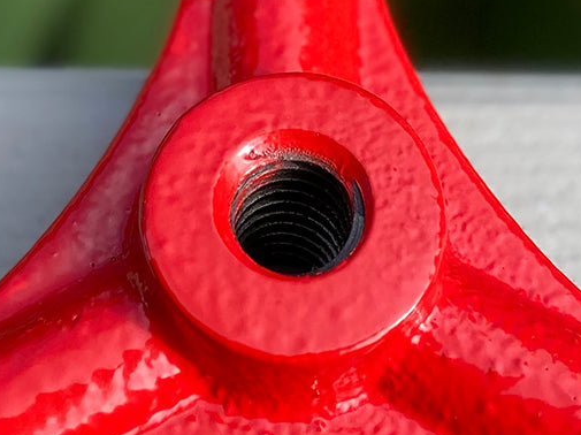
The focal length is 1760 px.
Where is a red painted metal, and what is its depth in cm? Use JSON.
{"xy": [282, 346], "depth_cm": 19.7}
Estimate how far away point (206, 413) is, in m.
0.21
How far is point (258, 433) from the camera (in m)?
0.21
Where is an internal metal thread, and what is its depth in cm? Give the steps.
Position in the image: (297, 216)
Endpoints: (231, 206), (362, 227)
Apparent size = √((362 − 231)² + (227 − 206)²) = 133 px
Actual size ≈ 1.7 cm
Depth = focal length × actual size ÷ apparent size = 1760 × 1.7 ÷ 133 = 22.5 cm
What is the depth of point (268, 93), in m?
0.21
